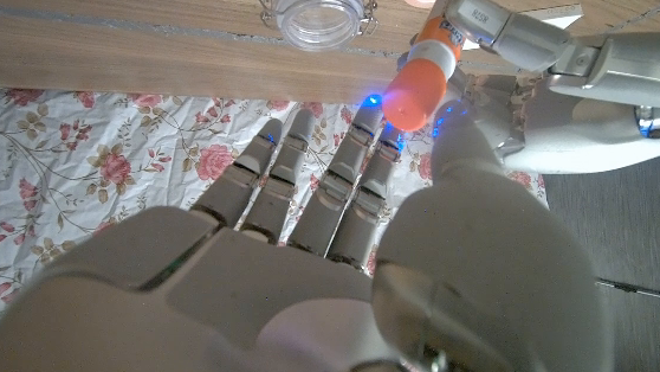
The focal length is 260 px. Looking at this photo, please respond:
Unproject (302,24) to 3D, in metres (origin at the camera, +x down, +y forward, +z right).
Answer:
(-0.127, 0.224, -0.024)

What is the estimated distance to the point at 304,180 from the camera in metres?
0.668

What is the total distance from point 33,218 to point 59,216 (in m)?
0.040

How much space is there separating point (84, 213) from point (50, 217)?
55mm

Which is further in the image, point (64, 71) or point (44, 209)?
point (44, 209)

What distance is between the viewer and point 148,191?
56.8 centimetres

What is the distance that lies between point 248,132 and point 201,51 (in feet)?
0.773

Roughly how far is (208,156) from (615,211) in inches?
77.57

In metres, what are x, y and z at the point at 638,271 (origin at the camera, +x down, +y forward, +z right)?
(0.413, 1.387, 1.607)

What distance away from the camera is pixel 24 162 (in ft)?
1.667

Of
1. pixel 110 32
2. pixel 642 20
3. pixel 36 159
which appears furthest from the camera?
pixel 36 159

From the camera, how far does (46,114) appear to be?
1.702 feet

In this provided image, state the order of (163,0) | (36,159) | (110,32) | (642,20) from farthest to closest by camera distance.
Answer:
(36,159) > (642,20) > (110,32) > (163,0)

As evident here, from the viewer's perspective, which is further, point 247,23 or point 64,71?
point 64,71

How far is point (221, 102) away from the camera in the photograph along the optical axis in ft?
2.037

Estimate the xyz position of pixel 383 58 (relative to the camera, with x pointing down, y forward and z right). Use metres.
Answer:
(-0.216, 0.486, 0.099)

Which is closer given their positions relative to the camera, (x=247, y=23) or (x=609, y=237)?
(x=247, y=23)

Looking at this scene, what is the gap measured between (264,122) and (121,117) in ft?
0.961

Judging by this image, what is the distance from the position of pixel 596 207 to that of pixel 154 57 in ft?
6.789

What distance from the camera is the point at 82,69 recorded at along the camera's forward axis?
44.1cm

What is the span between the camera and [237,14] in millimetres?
339

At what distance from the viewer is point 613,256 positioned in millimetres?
1460

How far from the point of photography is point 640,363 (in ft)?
4.716
